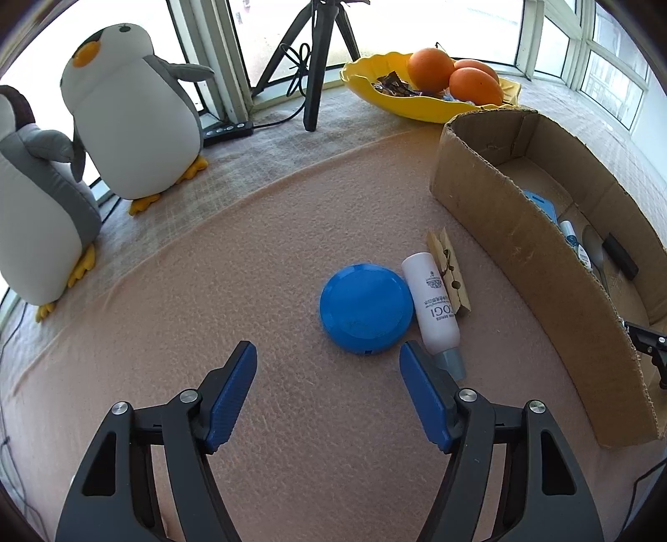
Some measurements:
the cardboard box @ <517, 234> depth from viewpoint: 11.1 cm
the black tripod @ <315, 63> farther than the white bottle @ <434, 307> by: 7.7 cm
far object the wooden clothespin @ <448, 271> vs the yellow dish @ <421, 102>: The yellow dish
